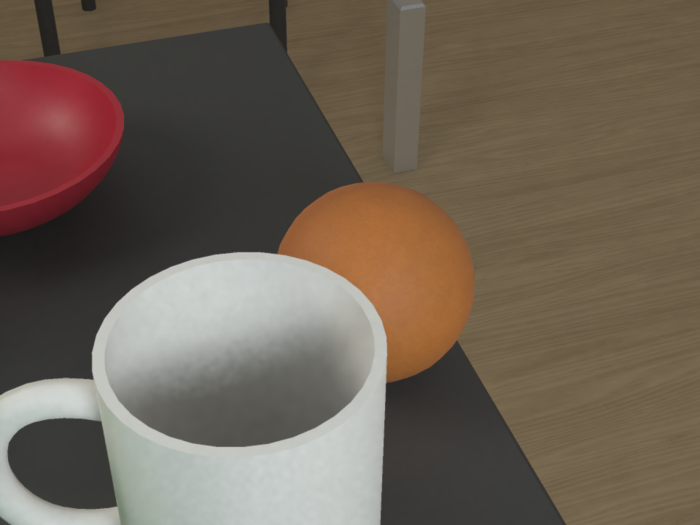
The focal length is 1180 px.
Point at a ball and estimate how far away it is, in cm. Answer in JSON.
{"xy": [393, 265], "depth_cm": 35.7}
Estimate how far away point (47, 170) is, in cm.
48.7
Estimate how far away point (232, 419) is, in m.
0.352
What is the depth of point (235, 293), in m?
0.321
